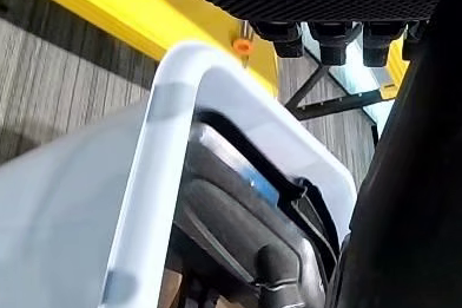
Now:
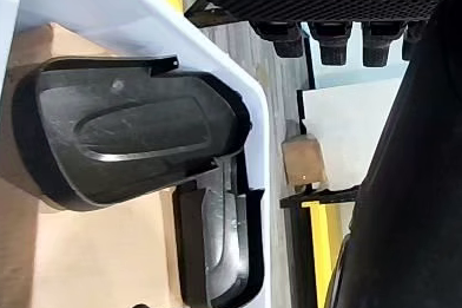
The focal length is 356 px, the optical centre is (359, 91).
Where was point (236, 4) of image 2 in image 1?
on the gripper
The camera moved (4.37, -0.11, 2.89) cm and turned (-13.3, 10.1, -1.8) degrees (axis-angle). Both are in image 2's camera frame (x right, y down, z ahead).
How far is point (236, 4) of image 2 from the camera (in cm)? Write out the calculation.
Match in image 1: it moves with the camera, so can't triangulate
Depth ~ 7.8 cm
